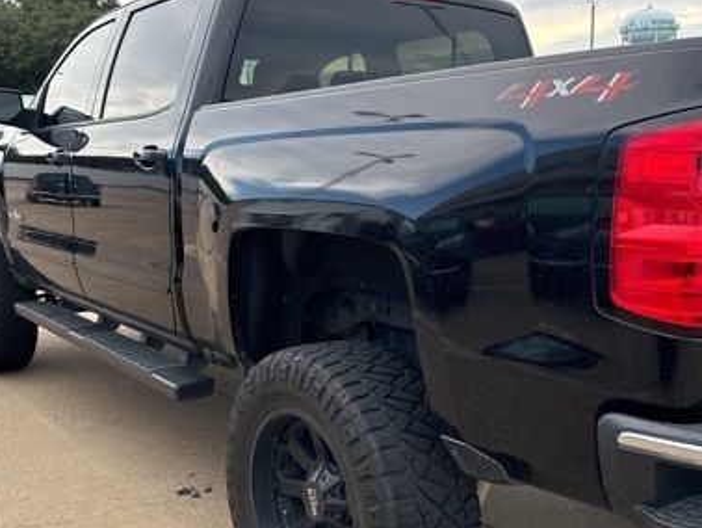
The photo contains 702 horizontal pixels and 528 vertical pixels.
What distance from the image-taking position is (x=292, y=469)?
2.58 metres

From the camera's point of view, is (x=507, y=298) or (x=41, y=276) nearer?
(x=507, y=298)

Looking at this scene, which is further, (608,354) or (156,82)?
(156,82)

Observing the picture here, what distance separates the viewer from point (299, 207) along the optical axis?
2438 mm

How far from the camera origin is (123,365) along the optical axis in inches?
136

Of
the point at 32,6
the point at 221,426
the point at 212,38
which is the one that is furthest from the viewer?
the point at 32,6

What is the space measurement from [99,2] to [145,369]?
69540mm

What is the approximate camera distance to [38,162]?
4.36 m

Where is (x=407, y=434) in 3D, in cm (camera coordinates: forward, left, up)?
(216, -14, -42)

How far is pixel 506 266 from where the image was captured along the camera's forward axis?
6.20 feet

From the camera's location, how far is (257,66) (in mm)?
3266

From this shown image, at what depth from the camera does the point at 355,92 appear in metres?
2.40

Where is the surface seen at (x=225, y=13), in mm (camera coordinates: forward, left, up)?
(3183, 448, 887)

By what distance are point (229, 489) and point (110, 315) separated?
1.59 metres

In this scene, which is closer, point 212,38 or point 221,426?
point 212,38

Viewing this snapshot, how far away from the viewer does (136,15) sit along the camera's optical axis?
3906 millimetres

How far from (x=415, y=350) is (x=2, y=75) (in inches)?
2134

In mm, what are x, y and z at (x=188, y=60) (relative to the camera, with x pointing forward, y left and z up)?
(3247, 595, 740)

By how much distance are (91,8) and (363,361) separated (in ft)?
219

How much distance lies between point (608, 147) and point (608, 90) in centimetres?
13

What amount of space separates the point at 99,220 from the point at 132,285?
36 centimetres

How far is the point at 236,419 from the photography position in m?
2.58

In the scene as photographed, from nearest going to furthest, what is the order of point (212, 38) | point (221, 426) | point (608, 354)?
point (608, 354) < point (212, 38) < point (221, 426)
